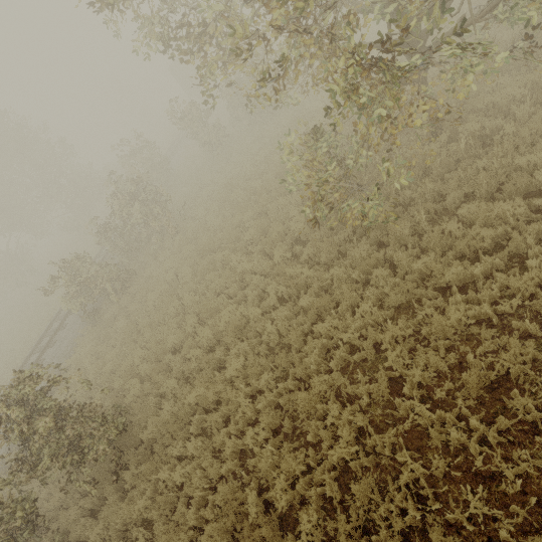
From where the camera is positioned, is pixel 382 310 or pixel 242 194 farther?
pixel 242 194

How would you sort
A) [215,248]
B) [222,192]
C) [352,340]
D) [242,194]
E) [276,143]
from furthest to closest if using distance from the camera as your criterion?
[276,143] → [222,192] → [242,194] → [215,248] → [352,340]

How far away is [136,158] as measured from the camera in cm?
2216

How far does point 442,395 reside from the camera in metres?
5.41

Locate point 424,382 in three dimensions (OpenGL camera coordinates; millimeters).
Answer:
(2761, -2016, -5679)

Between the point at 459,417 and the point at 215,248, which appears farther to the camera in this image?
the point at 215,248

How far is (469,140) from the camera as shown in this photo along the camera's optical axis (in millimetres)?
8895

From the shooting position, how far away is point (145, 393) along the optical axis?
1000 cm

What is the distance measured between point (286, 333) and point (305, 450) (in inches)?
109

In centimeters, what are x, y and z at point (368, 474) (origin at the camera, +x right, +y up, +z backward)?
(155, -323, -495)

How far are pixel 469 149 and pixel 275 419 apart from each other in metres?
8.36

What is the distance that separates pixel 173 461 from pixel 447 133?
11.2m

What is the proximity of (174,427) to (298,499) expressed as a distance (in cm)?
363

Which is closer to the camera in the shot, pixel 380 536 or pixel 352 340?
pixel 380 536

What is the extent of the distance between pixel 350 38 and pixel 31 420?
9.02m

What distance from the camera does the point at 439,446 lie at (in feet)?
16.3

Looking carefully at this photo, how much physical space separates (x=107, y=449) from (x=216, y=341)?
3.85 m

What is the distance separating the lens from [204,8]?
5504 millimetres

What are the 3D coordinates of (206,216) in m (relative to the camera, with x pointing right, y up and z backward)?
(-3.19, 2.64, -16.09)

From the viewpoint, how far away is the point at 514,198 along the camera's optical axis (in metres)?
7.09

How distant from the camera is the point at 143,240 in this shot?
18.1 meters

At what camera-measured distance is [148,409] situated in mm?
8940

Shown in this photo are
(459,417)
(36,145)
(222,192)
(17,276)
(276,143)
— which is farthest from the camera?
(36,145)
